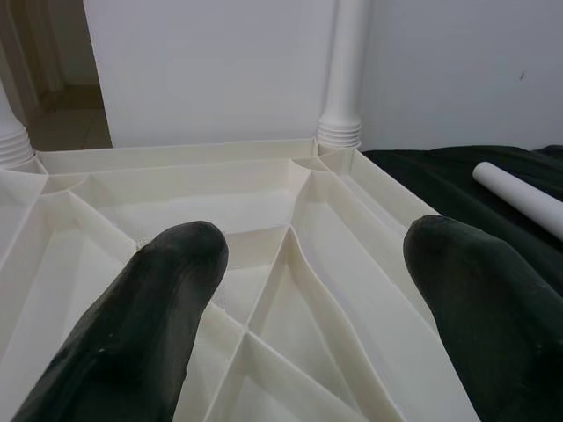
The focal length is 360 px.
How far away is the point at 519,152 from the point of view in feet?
1.667

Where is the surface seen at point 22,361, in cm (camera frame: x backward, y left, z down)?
(-16.8, 12.4, 7.1)

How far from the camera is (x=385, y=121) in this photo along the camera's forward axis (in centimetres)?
46.2

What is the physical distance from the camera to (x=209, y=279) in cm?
9.2

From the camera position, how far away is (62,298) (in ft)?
0.671

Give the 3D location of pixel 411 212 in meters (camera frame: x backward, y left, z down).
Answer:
(-0.299, -0.105, 0.001)

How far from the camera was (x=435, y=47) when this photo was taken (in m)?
0.444

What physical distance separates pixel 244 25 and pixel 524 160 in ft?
1.337

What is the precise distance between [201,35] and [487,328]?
0.359 meters

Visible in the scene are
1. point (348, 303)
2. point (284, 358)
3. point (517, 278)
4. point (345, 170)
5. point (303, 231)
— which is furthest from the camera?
point (345, 170)

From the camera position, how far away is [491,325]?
6.7 cm

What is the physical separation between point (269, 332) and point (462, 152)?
1.372 feet

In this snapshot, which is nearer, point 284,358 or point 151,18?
point 284,358

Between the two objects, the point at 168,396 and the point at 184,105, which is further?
the point at 184,105

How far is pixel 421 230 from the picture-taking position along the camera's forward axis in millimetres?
93

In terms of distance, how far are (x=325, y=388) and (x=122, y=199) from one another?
0.724 ft

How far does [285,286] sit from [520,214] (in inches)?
11.00

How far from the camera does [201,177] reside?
324 mm

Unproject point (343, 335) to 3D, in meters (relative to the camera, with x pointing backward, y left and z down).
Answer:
(-0.196, -0.032, 0.068)

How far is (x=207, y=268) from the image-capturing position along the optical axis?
8.9 cm

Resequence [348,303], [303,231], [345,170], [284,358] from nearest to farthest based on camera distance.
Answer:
[284,358] < [348,303] < [303,231] < [345,170]

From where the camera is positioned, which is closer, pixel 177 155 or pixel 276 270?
pixel 276 270

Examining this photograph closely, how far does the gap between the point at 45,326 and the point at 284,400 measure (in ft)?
0.428
